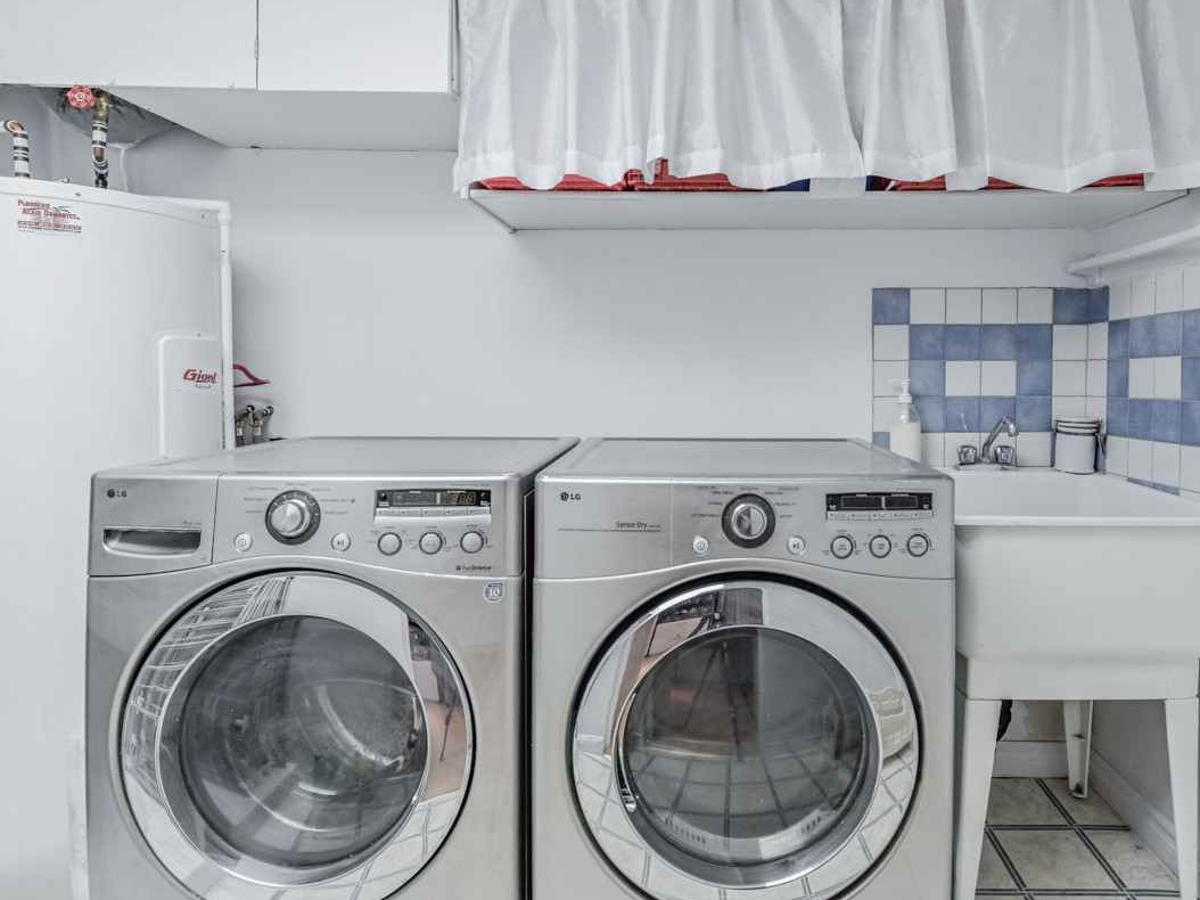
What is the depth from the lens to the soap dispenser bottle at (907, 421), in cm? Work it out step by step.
Edges: (905, 379), (905, 458)
Physical size parallel to the image plane ≈ 21.8 cm
Apparent size = 458 - 379 = 79 px
Focal length ≈ 770 px
Distance = focal length × physical size / apparent size = 770 × 21.8 / 79 = 212.5 cm
